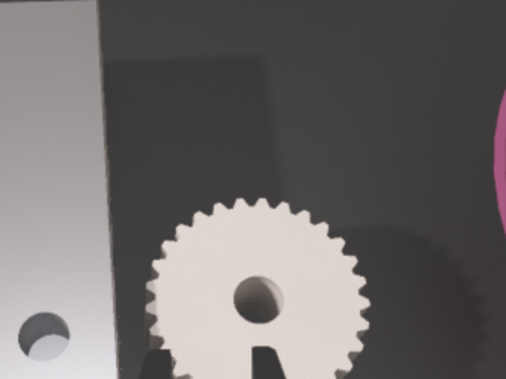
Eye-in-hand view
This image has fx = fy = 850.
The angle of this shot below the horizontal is 63 degrees.
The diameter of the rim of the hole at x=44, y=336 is 10 millimeters.
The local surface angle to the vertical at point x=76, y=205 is 90 degrees.
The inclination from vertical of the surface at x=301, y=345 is 90 degrees.
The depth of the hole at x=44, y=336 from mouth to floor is 15 millimeters.
